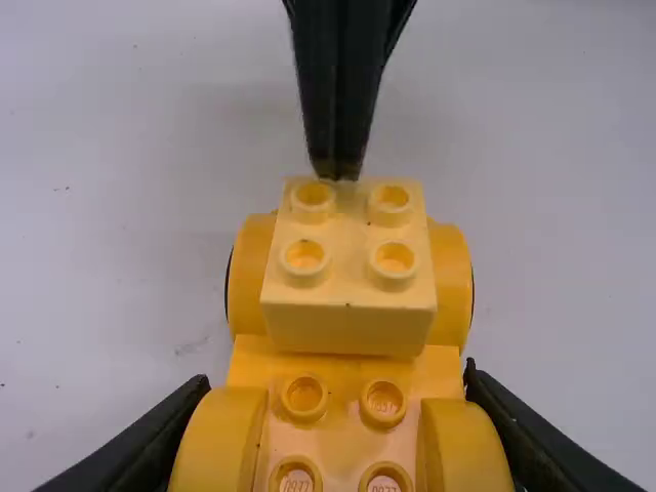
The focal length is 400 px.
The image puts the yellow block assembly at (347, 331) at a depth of 77 mm.
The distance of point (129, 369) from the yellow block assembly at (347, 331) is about 66 mm.
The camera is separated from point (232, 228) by 138 mm.
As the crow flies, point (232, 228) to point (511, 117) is 136 mm.
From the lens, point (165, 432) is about 69 mm away.
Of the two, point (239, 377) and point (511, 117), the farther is point (511, 117).
